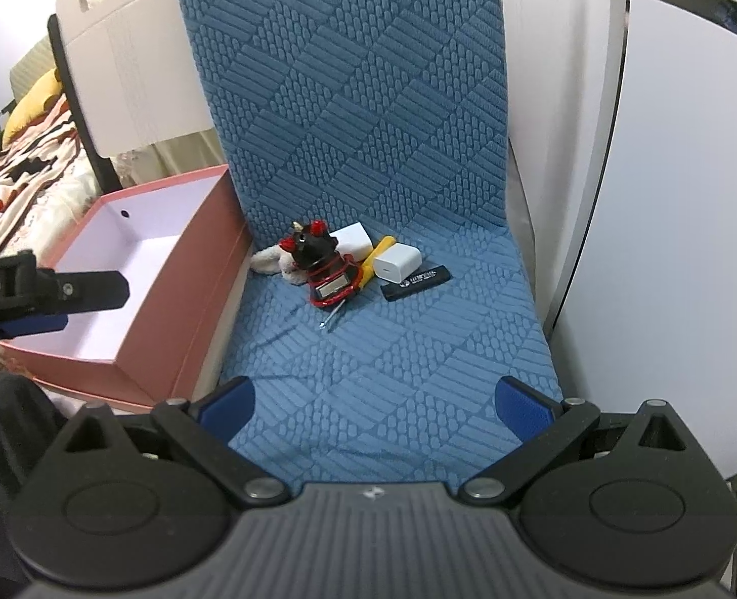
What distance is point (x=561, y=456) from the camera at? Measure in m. about 0.064 m
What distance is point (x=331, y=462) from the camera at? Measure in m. about 0.327 m
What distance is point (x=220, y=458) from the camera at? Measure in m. about 0.064 m
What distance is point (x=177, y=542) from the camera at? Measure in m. about 0.040 m
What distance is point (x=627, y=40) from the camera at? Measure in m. about 0.235 m
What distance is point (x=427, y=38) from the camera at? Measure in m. about 0.330 m
